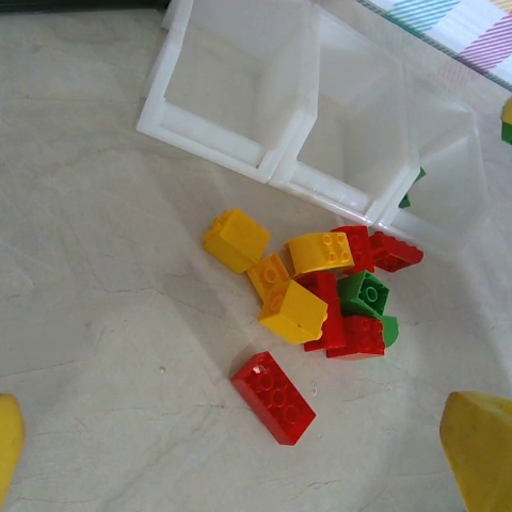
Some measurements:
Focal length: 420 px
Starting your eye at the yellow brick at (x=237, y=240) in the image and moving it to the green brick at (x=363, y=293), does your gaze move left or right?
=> right
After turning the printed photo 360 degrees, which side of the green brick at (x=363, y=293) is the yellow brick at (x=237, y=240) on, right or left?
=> left
